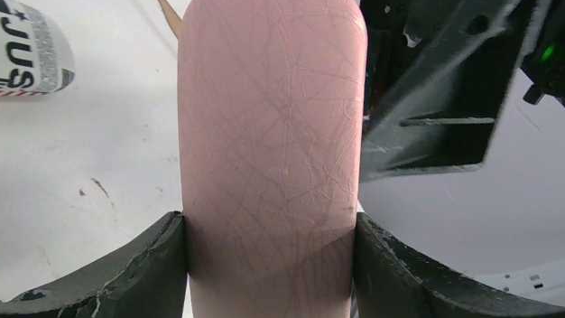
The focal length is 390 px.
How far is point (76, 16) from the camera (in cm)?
33.4
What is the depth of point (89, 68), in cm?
32.1
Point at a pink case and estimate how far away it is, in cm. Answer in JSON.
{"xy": [272, 56], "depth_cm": 10.9}
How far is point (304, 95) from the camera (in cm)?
11.1
